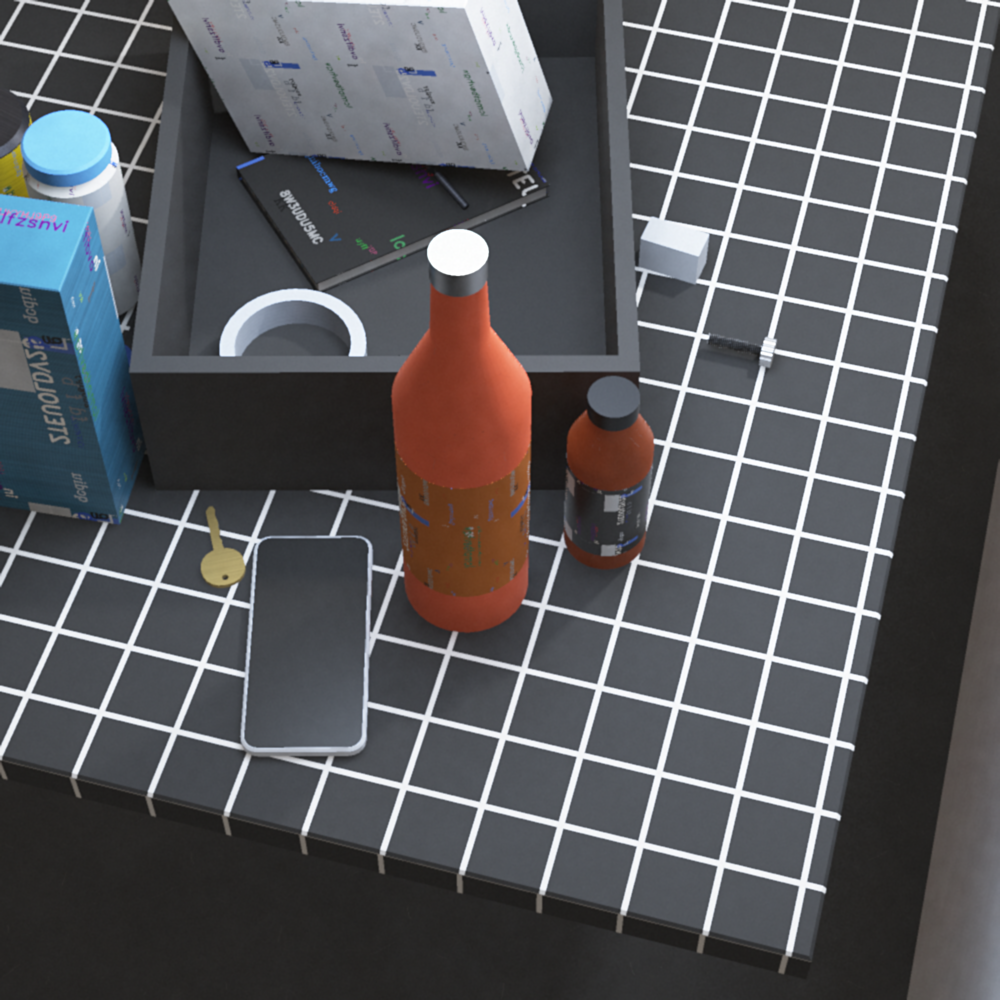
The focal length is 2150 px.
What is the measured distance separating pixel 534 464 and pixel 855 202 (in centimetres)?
33.6

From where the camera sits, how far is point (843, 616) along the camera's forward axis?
1.31 metres

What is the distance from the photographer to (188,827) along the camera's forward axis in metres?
2.18

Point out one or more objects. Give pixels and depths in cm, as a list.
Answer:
- bottle [462,452]: 114.9 cm
- book [373,208]: 147.8 cm

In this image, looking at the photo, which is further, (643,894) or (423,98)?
(423,98)

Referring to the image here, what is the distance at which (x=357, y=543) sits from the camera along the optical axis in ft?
4.35

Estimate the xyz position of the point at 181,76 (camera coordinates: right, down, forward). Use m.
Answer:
(-0.208, -0.276, 1.403)

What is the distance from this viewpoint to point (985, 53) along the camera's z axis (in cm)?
158.6

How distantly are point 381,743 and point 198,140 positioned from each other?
46.2 centimetres

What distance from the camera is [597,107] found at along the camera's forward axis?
5.046ft

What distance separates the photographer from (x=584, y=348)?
1.42m

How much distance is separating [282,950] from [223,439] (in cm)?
91.8

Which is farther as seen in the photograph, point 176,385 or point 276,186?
point 276,186

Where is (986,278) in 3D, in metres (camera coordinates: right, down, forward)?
(0.587, -0.267, 2.595)

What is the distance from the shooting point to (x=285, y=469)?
4.402 ft

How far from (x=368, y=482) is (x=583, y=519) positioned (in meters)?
0.15

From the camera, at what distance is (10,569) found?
1326 mm
